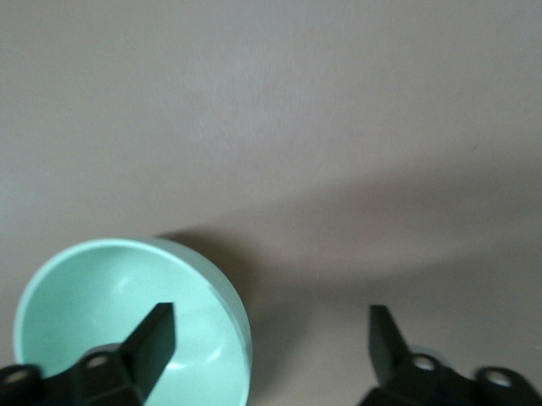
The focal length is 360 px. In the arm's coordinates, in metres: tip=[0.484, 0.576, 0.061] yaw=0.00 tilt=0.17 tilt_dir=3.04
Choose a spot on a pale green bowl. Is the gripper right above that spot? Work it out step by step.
Pale green bowl: at (87, 298)
Where the gripper would land: (298, 267)
Gap right in the image ≈ -0.127 m
Gap up in the image ≈ -0.015 m
Image right, in the arm's axes = (cos(yaw), sin(yaw)) = (cos(0.00), sin(0.00)) = (1.000, 0.000)
Image up, in the arm's axes = (-sin(yaw), cos(yaw)) = (0.000, 1.000)
Move = gap right · image right + gap up · image up = -0.127 · (1.000, 0.000) + (-0.015) · (0.000, 1.000) = (-0.127, -0.015) m
Goal = tip + move = (0.484, 0.576) + (-0.127, -0.015) = (0.357, 0.561) m
Length of the move = √((-0.127)² + (-0.015)²) = 0.128 m
Lined up (within 0.02 m)? 0.128 ≥ 0.02, so no
